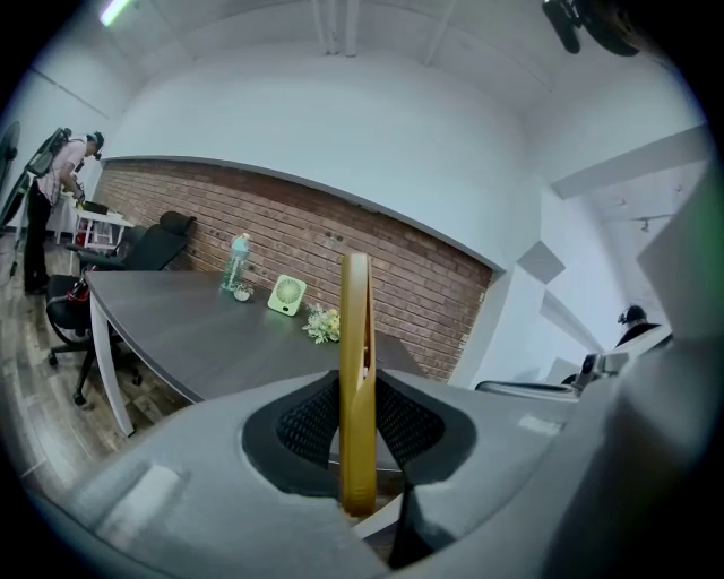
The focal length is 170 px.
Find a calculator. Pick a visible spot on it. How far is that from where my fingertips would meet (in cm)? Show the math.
Where the fingertips would meet: pixel (371, 365), depth ≈ 11.0 cm
Calculator: pixel (356, 339), depth ≈ 9.7 cm
Forward = object depth − fingertip depth = 9.7 − 11.0 = -1.3 cm
Right of the fingertips ≈ -1.0 cm
Down from the fingertips ≈ -2.3 cm
Total distance = √(forward² + right² + down²) = √((-1.3)² + (-1.0)² + (-2.3)²) = 2.8 cm
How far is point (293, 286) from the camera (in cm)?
73.9
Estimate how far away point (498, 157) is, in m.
0.866
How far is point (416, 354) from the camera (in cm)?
104.9
